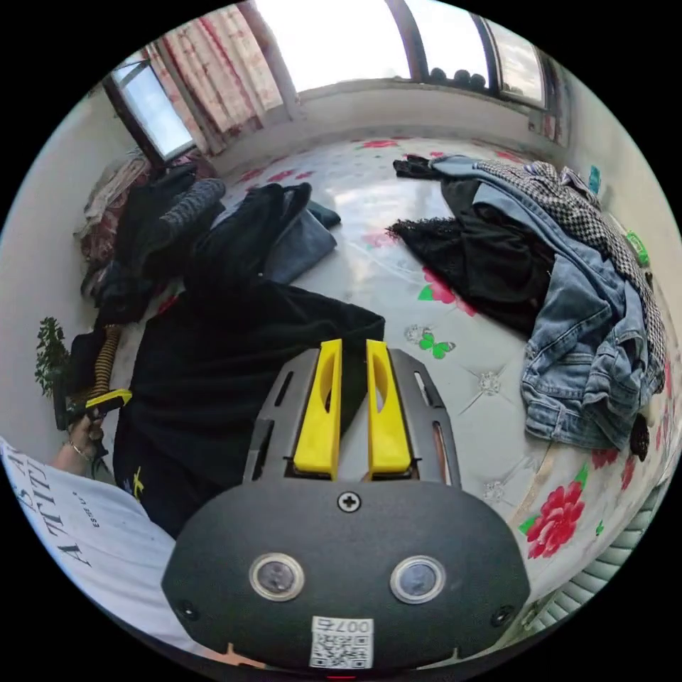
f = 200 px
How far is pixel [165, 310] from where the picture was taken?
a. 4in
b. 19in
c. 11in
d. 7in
b.
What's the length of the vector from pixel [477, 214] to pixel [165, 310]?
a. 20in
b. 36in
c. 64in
b.
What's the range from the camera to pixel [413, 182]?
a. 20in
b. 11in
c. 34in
a.
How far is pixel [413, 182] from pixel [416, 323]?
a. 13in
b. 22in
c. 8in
b.
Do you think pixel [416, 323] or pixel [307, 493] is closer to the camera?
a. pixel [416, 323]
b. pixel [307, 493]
b.
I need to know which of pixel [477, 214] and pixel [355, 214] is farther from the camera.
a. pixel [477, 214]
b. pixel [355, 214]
b.
